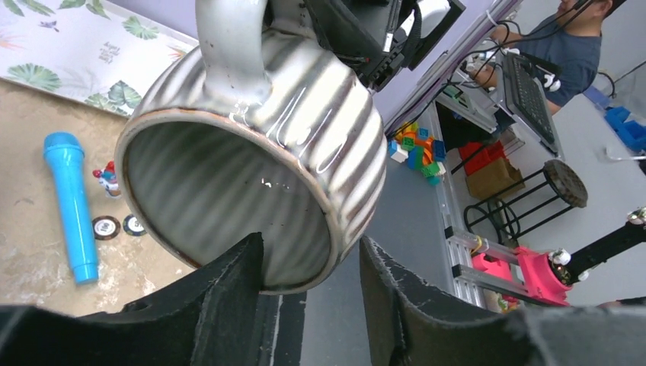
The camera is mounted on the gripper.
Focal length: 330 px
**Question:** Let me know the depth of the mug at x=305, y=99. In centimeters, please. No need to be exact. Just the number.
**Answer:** 10

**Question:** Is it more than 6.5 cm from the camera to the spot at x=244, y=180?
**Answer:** yes

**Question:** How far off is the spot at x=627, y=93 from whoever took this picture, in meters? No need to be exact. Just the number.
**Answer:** 2.54

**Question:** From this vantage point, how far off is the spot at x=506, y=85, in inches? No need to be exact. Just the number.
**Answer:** 28

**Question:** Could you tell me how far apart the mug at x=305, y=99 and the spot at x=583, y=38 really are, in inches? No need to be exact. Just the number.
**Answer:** 61

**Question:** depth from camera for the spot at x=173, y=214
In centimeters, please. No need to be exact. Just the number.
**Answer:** 15

